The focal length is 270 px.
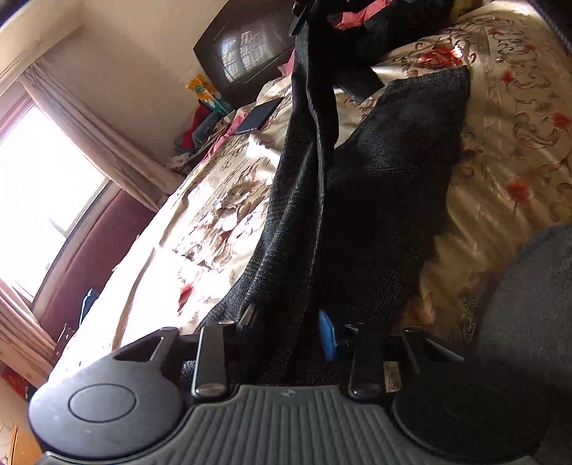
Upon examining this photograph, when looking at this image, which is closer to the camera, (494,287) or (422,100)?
(494,287)

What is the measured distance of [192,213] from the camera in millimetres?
600

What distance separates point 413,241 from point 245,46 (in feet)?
4.62

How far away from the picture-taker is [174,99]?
6.043 feet

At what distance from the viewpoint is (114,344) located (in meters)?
0.44

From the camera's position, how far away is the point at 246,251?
31.9cm

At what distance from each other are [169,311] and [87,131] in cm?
216.8

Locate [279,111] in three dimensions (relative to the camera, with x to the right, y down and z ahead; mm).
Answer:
(-24, -414, 742)

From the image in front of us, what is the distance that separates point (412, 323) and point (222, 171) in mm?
619

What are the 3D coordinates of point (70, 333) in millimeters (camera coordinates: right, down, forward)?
(-1580, 636, 1382)

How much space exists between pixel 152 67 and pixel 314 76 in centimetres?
229.3

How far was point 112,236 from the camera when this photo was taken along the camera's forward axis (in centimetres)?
180.6

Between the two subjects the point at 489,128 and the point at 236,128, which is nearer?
the point at 489,128

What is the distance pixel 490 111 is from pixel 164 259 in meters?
0.60

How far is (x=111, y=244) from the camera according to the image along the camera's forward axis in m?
1.79

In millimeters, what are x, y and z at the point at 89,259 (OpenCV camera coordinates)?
(-1578, 98, 1698)

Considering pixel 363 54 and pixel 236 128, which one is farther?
pixel 236 128

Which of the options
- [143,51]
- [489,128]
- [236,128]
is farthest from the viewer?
[143,51]

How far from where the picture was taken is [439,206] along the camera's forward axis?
0.613 feet

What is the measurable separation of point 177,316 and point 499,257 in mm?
355

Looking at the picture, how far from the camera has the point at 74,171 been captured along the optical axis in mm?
1769

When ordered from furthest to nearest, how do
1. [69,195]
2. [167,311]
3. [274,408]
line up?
[69,195], [167,311], [274,408]

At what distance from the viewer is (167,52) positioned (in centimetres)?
148.2
